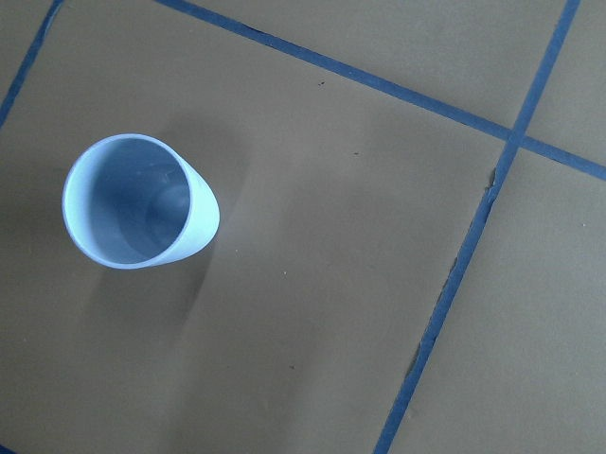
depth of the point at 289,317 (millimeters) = 345
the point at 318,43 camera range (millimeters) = 362
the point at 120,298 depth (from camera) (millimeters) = 356
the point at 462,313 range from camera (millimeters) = 336
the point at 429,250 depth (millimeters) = 342
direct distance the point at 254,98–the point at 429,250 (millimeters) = 187
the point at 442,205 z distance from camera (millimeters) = 344
